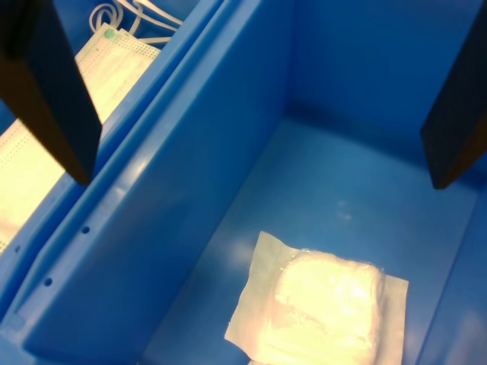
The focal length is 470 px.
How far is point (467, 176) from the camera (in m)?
0.281
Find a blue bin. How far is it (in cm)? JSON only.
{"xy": [191, 191], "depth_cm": 22.2}
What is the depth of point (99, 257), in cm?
16.8
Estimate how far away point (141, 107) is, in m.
0.181
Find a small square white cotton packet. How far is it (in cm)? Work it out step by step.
Position in the image: (319, 312)
Edge pixels: (241, 293), (402, 342)
Apparent size = √((402 − 241)² + (342 − 293)²) = 168 px
True size ≈ 8.8 cm
Depth = focal length × true size ÷ apparent size = 470 × 8.8 ÷ 168 = 24.6 cm
